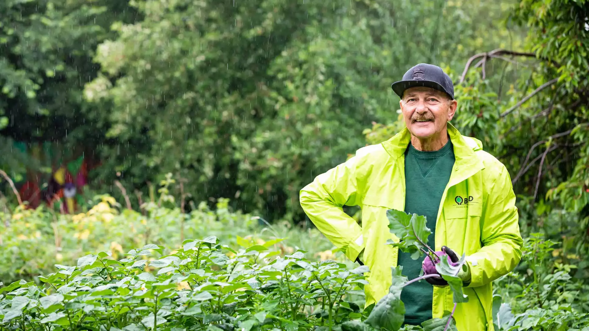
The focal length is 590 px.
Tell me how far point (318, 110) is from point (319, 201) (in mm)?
8388

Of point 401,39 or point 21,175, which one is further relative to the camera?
point 21,175

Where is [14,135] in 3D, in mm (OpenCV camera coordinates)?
(-7217, -771, 15164)

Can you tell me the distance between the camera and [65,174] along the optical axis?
631 inches

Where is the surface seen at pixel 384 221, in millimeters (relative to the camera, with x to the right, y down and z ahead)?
(371, 228, 2412)

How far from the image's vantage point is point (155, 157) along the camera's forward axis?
516 inches

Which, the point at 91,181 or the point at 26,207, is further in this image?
the point at 91,181

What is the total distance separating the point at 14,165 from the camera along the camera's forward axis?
1433 centimetres

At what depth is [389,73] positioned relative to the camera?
456 inches

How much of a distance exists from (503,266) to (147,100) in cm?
1125

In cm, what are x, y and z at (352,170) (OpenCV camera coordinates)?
(25, 2, 258)

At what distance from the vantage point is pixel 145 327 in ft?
6.14

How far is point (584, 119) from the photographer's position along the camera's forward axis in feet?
16.6

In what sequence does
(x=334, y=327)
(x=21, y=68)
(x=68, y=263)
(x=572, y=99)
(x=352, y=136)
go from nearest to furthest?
(x=334, y=327), (x=572, y=99), (x=68, y=263), (x=352, y=136), (x=21, y=68)

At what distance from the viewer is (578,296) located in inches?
168

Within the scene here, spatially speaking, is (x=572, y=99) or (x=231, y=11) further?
(x=231, y=11)

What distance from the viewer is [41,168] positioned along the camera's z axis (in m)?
15.2

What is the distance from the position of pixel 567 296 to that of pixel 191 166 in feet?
33.9

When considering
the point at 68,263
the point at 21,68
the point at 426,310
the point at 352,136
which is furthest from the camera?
the point at 21,68

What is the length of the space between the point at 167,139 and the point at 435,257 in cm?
1141

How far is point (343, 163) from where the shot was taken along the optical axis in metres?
2.59

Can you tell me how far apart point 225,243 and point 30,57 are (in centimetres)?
939

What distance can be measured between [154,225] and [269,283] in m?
5.52
